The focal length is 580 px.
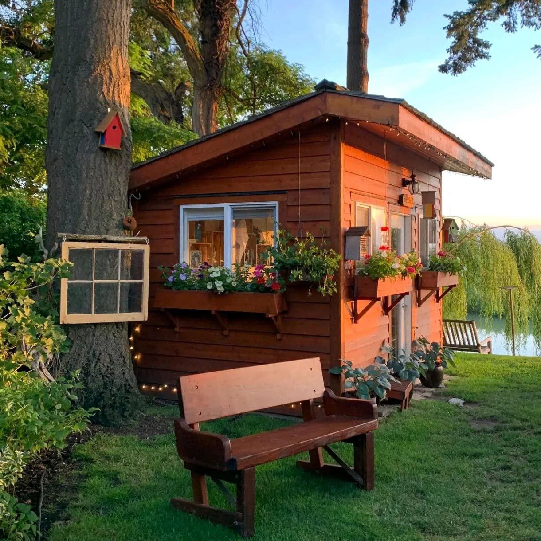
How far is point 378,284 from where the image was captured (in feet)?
18.9

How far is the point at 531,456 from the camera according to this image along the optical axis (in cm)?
460

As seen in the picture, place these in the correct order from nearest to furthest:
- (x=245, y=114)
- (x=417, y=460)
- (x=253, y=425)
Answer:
1. (x=417, y=460)
2. (x=253, y=425)
3. (x=245, y=114)

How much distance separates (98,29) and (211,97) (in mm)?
6156

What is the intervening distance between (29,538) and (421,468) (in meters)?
2.70

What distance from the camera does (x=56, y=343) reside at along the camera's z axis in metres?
4.35

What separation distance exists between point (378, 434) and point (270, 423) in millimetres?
1056

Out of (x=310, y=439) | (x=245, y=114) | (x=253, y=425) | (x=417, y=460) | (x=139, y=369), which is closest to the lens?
(x=310, y=439)

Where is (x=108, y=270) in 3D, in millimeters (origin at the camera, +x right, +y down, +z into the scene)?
(-1628, -4, 5918)

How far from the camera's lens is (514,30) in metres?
10.9

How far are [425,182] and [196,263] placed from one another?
3.72 m

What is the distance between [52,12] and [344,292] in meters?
9.67

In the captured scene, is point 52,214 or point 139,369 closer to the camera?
point 52,214

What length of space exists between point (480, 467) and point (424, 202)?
415 cm

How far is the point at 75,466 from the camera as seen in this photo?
449 centimetres

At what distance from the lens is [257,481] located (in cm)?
412

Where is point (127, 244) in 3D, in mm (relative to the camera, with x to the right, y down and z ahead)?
(-1485, -275, 6073)

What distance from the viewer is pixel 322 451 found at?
15.4 ft

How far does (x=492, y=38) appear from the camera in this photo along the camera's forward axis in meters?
11.4

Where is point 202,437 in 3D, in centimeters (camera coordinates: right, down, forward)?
(-39, 95, 337)

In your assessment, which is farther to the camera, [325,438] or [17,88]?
[17,88]

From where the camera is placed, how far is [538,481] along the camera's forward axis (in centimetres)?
410

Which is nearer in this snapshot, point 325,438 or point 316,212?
point 325,438
